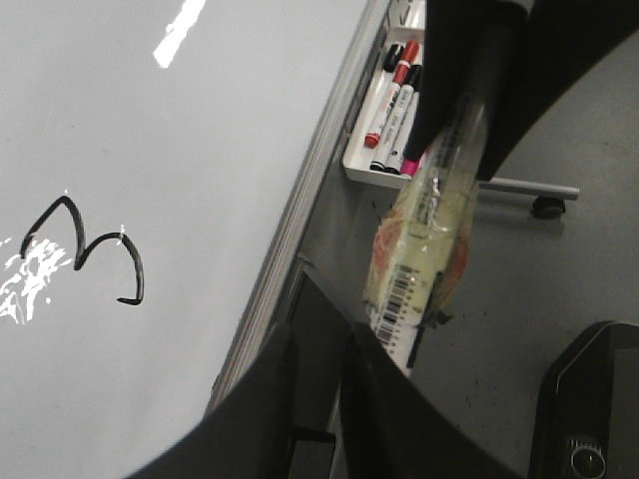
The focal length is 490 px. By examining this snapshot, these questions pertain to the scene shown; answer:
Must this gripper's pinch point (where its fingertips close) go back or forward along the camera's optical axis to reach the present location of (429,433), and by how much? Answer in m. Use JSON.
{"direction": "back", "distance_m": 0.045}

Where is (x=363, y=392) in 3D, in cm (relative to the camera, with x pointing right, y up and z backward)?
(0.7, -3.0, -8.4)

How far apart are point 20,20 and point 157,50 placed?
0.225ft

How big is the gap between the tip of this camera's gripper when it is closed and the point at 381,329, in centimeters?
2.5

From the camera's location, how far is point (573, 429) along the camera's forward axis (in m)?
0.81

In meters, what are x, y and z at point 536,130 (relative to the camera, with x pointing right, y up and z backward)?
(0.541, 0.223, -1.240)

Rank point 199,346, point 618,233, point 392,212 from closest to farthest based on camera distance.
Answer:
point 392,212 < point 199,346 < point 618,233

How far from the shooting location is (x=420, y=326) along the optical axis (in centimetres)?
13.3

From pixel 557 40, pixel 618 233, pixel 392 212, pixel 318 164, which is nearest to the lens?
pixel 557 40

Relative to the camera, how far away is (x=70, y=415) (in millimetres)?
242

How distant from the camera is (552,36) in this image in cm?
11.6

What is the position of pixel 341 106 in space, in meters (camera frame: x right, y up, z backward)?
(0.016, 0.083, -0.363)

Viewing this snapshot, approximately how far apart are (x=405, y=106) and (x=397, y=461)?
19.46 inches

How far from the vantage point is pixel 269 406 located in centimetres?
7.8

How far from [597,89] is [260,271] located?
124.9cm

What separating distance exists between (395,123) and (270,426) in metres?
0.47

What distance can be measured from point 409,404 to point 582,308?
1.09 m

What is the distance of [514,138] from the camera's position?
0.14 m

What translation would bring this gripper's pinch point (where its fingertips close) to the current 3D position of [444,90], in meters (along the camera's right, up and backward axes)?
(0.034, 0.067, -0.015)

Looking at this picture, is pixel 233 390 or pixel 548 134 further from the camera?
pixel 548 134

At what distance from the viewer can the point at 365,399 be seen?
0.08 meters

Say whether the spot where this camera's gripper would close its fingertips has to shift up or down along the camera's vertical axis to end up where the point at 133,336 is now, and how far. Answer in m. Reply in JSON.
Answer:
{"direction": "down", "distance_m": 0.029}

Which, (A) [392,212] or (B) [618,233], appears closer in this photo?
(A) [392,212]

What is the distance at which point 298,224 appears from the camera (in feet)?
1.08

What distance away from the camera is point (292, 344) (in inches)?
4.18

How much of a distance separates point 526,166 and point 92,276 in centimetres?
115.1

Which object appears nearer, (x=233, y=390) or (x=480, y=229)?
(x=233, y=390)
